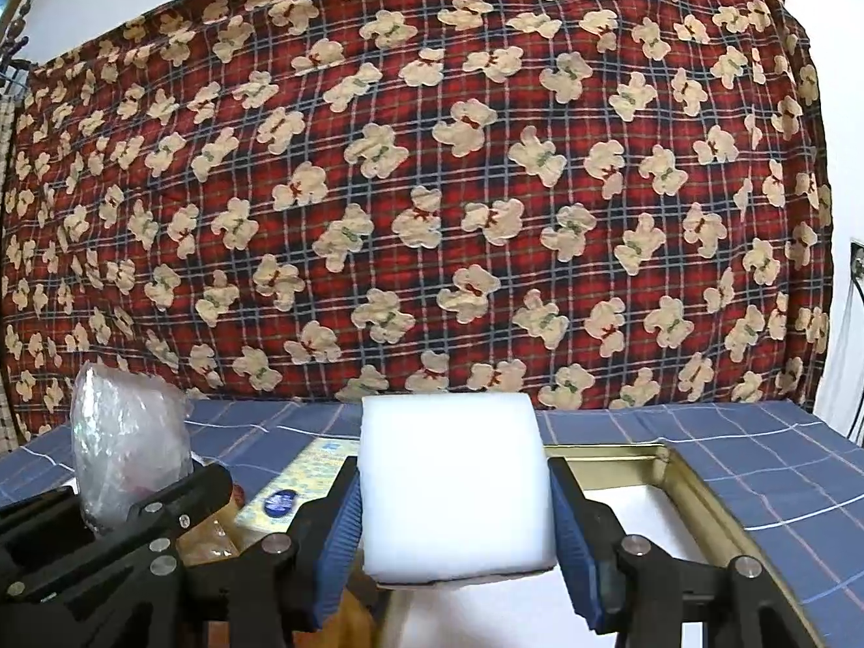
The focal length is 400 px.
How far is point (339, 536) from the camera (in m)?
0.084
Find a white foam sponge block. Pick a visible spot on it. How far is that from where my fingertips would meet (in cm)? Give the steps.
Where the fingertips would meet: pixel (456, 472), depth ≈ 12.9 cm
White foam sponge block: pixel (453, 471), depth ≈ 10.7 cm
Ahead = object depth - fingertip depth = 10.7 - 12.9 = -2.2 cm
Right of the fingertips ≈ -0.1 cm
Down from the fingertips ≈ -0.7 cm
Straight-line distance = sqrt(ahead^2 + right^2 + down^2) = sqrt((-2.2)^2 + (-0.1)^2 + (-0.7)^2) = 2.3 cm
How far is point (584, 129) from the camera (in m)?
0.429
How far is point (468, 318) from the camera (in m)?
0.494
